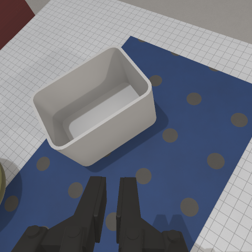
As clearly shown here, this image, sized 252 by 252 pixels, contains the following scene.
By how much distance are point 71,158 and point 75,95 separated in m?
0.081

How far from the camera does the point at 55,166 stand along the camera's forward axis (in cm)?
26.2

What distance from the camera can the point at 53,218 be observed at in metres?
0.238

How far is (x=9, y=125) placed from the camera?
0.304 m

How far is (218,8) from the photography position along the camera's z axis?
49.85 inches

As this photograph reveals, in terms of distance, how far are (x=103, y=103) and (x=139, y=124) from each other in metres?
0.069

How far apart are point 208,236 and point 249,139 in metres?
0.111

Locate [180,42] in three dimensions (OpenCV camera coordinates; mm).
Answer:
(79, -120, 303)

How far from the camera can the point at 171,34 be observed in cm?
31.2

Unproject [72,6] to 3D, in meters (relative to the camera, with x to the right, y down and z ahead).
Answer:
(-0.096, -0.215, 0.382)

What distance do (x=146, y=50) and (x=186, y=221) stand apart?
230mm

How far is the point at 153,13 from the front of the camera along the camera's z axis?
1.104 feet

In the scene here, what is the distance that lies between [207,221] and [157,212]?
0.049 m

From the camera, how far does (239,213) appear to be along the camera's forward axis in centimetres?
20.6

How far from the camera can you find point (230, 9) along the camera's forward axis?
4.087 ft

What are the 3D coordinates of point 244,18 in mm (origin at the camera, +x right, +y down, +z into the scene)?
(685, -619, 1199)

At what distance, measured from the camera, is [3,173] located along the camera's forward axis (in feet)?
0.796
